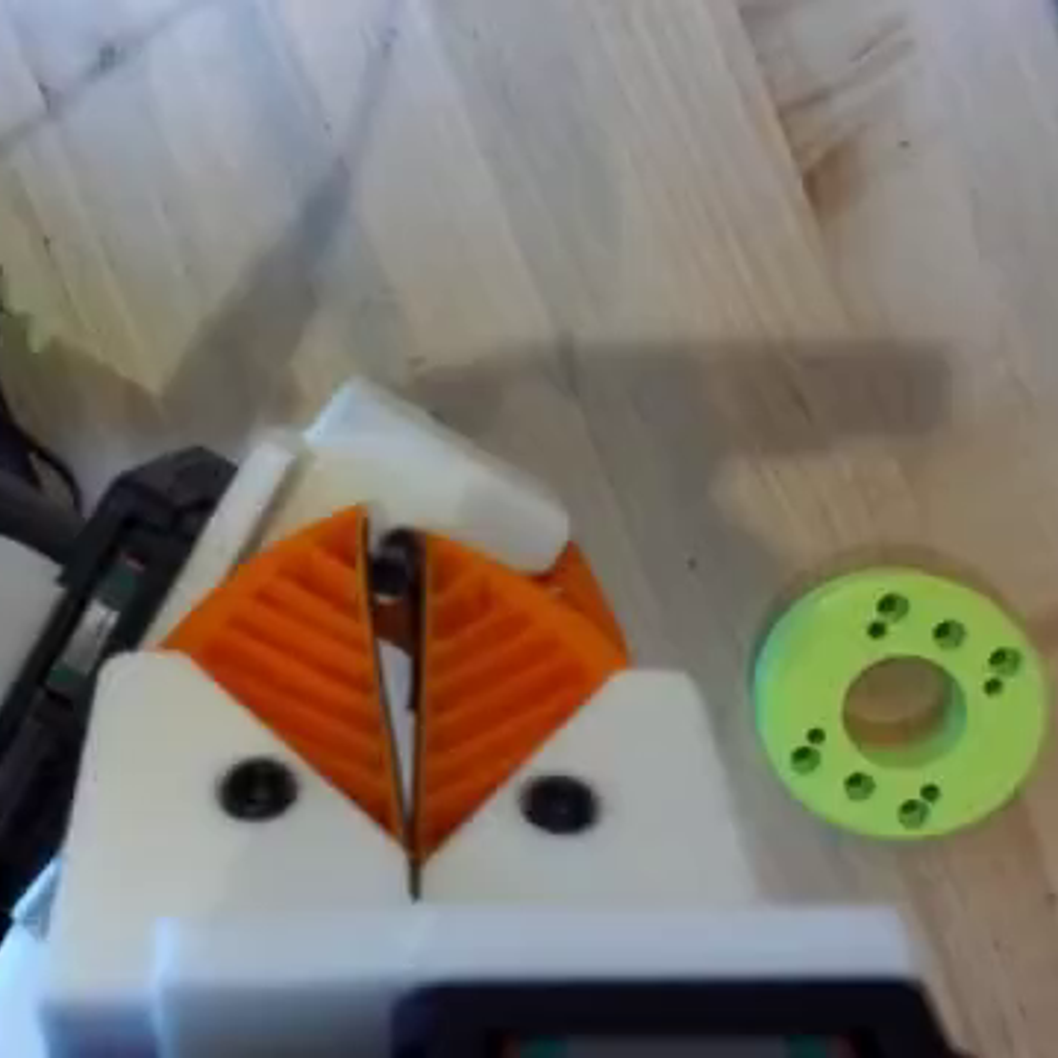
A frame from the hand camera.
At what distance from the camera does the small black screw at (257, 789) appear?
The small black screw at (257, 789) appears at a camera distance of 14 centimeters.
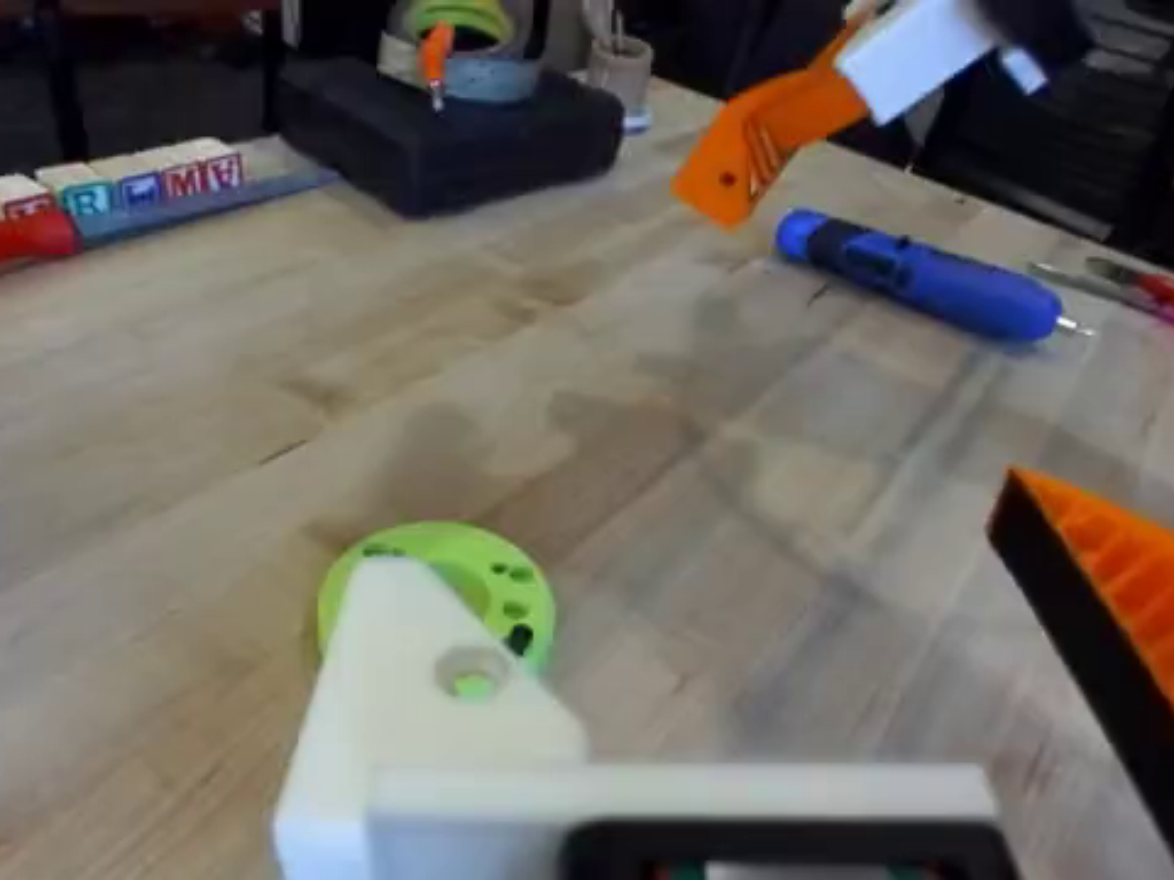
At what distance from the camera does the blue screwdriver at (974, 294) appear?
The blue screwdriver at (974, 294) appears at a camera distance of 62 centimeters.
